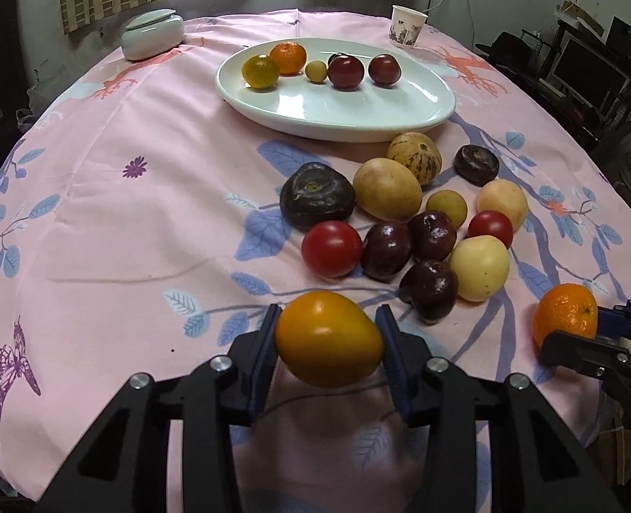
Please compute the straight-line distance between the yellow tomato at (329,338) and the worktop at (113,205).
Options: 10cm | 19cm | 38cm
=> 19cm
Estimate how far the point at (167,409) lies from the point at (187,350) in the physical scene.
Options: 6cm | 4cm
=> 6cm
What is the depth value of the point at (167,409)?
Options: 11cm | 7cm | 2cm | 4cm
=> 7cm
